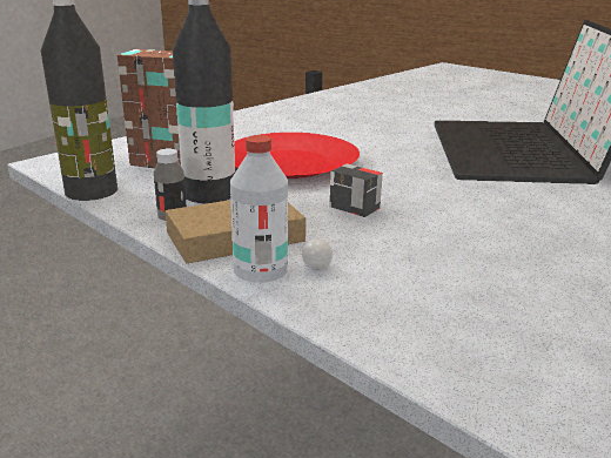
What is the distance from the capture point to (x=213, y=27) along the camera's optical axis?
3.034 feet

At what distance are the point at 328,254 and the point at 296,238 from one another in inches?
3.79

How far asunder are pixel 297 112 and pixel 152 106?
50.1 centimetres

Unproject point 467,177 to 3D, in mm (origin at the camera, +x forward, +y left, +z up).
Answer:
(1118, -278, 88)

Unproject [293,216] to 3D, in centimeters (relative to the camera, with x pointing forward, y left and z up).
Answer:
(87.5, 1.8, 1.7)

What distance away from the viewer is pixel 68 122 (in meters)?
0.961

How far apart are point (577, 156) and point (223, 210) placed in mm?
697

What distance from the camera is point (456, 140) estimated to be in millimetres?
1294

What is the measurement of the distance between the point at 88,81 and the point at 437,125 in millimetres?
758

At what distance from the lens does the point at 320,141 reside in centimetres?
126.6

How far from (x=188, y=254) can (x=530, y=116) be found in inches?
39.56

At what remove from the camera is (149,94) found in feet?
3.612

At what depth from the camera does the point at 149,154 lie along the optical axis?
1.150m

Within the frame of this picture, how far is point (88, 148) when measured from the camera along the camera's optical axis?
0.983m

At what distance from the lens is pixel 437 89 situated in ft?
5.772

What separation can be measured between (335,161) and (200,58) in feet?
1.181

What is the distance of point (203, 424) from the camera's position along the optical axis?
69.15 inches

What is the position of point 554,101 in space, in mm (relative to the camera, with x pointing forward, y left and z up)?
(1386, -523, 268)
